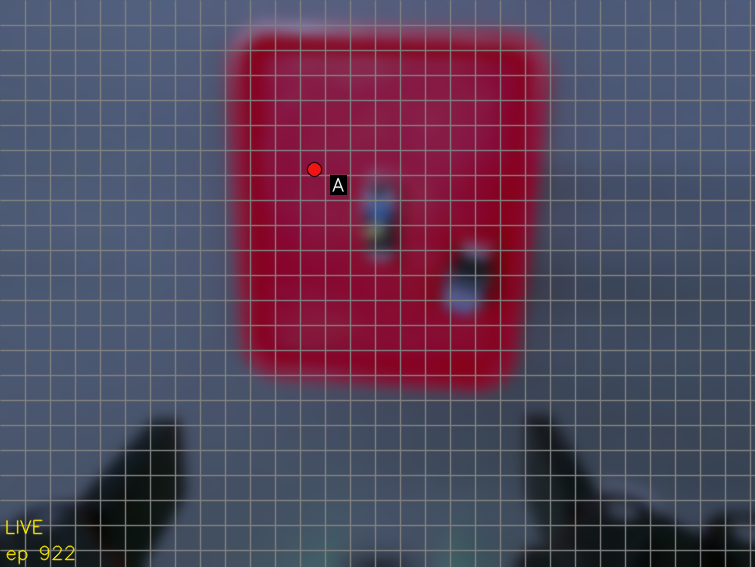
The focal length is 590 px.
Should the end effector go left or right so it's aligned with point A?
left

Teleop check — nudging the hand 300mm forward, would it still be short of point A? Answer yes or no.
Yes.

